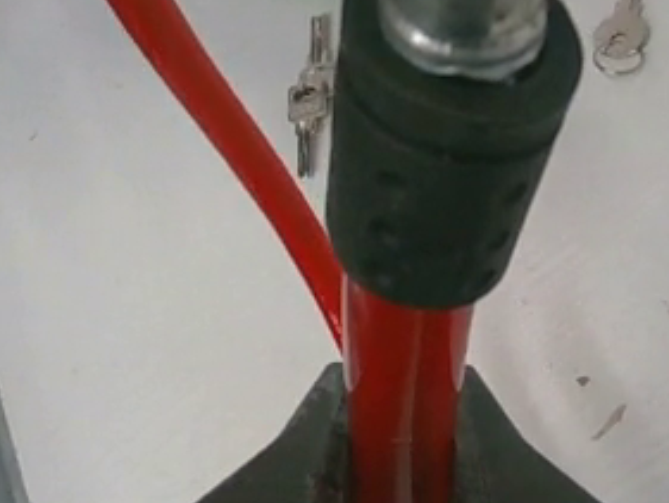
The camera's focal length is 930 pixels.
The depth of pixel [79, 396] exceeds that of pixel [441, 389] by 31 cm.
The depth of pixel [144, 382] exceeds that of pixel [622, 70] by 7 cm.
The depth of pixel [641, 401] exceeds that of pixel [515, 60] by 23 cm.
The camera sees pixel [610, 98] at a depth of 32 cm.
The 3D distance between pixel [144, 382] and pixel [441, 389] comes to 31 cm.
